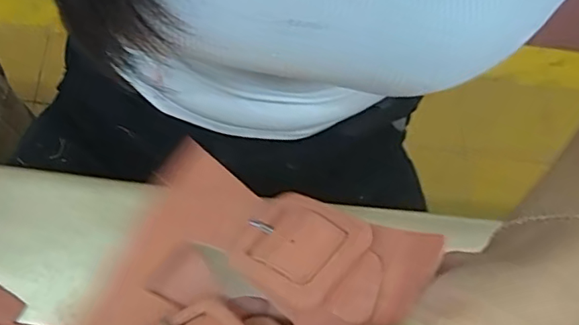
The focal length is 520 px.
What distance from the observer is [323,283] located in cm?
21.1

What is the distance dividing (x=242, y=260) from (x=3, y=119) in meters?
0.552

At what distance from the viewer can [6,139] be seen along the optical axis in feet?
2.137

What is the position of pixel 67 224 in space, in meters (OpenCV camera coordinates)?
(-0.162, 0.045, 0.357)

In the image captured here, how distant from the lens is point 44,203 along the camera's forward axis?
36.0 cm

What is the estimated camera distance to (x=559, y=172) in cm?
30.6

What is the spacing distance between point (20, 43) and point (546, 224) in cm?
114.3

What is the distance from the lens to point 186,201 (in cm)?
30.6

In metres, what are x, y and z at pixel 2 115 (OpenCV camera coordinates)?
(-0.380, -0.063, 0.636)

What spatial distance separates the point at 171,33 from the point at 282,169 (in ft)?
0.661

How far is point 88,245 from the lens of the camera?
35.3 cm

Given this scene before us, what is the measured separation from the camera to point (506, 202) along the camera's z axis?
1203mm

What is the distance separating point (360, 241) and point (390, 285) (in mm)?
20

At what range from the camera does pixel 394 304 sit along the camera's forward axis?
209 millimetres

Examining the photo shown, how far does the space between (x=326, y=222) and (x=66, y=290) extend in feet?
0.693

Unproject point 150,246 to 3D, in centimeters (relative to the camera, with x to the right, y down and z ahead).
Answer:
(-8.7, 5.3, 31.5)

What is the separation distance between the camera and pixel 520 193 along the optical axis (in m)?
1.208
